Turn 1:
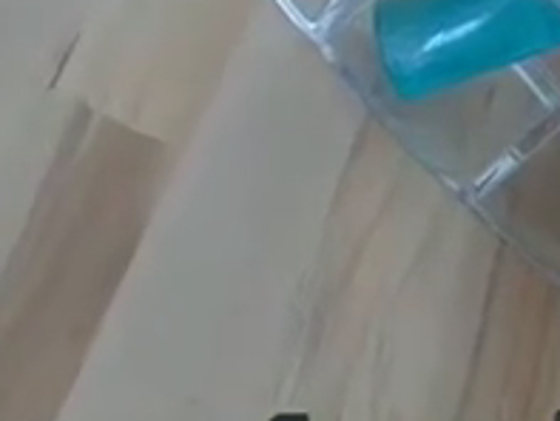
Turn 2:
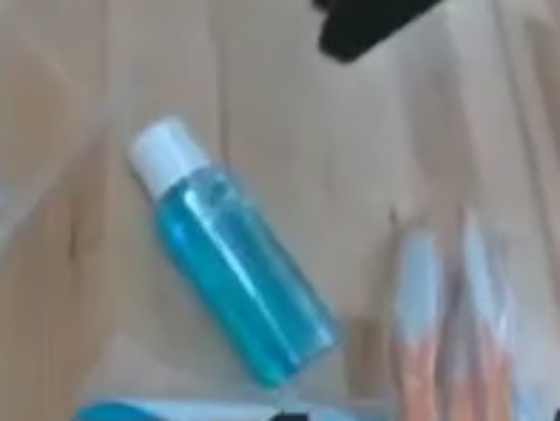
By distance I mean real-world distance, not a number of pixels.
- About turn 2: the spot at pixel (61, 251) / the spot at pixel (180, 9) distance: 12.3 cm
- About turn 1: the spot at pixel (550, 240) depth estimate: 29.0 cm
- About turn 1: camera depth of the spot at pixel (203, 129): 26.6 cm
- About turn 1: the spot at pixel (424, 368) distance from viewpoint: 25.6 cm
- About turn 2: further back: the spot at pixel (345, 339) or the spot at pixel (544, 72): the spot at pixel (544, 72)
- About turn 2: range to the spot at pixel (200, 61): 35.7 cm
